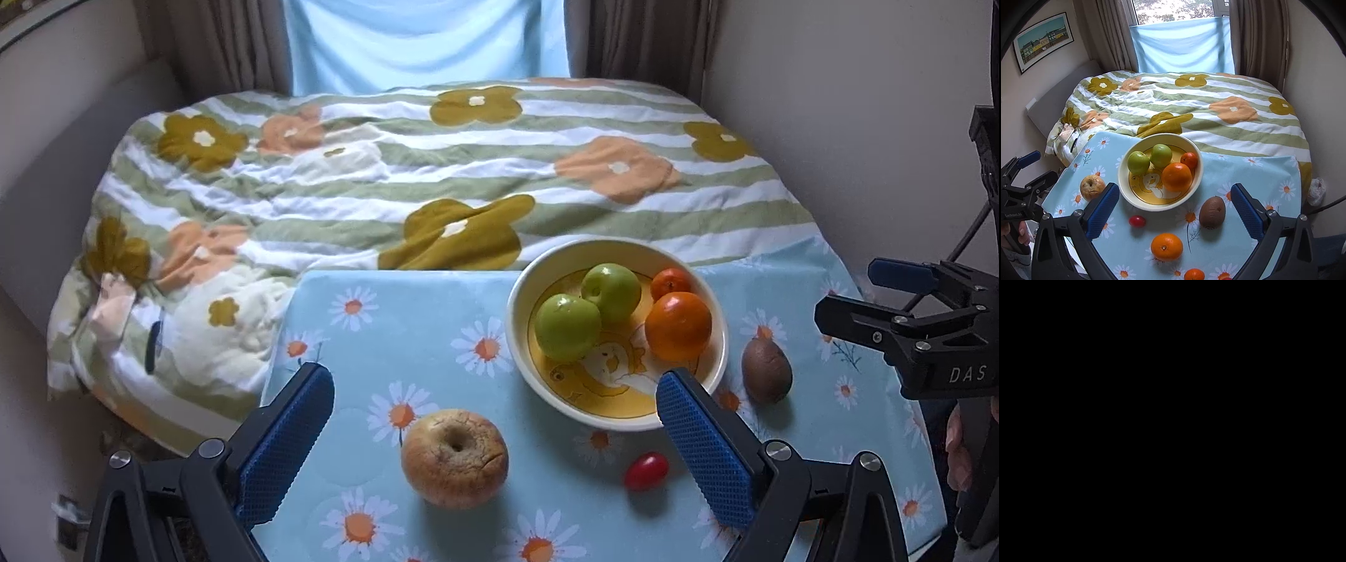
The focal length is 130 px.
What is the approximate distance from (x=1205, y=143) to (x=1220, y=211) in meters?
0.402

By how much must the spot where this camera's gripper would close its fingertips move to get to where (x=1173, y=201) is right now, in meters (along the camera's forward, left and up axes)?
(0.130, 0.002, -0.077)

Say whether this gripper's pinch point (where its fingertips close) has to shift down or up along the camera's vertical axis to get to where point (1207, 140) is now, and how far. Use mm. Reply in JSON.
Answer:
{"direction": "up", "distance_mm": 68}

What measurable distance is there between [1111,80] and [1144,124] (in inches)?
33.71

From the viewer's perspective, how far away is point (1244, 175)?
0.274m

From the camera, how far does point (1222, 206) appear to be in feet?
0.709

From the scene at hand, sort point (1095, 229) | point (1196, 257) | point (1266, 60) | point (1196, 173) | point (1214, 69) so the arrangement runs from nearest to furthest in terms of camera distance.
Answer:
point (1095, 229) → point (1196, 257) → point (1196, 173) → point (1266, 60) → point (1214, 69)

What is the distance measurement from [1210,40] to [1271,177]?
1394 millimetres

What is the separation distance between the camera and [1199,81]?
91.8 cm

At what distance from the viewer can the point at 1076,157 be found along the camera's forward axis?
0.377m

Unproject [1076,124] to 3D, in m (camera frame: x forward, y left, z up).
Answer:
(0.869, 0.806, 0.186)

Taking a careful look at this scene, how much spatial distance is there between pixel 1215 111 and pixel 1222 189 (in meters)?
0.541

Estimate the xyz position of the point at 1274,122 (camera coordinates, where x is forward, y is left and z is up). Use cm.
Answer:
(56.0, -55.2, 13.2)

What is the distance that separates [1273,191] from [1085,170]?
21.09 inches

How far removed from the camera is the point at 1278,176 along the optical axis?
249mm

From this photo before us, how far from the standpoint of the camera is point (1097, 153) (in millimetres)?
400

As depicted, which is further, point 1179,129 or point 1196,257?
point 1179,129

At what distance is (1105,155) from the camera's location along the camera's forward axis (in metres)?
0.389

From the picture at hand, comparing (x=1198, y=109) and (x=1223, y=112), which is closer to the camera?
(x=1223, y=112)

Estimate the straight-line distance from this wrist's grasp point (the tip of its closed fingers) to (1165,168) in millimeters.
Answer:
135

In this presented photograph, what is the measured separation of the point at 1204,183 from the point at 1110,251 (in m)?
0.275

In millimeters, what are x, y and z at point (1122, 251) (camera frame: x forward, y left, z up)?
(204, 111, -226)

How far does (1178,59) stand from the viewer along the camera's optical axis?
4.111ft

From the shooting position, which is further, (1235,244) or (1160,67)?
(1160,67)

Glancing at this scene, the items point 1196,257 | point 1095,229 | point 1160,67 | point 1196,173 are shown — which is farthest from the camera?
point 1160,67

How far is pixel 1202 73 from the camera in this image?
100.2 cm

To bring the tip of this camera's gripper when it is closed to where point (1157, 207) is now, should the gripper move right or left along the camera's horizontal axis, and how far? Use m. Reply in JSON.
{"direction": "left", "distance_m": 0.034}
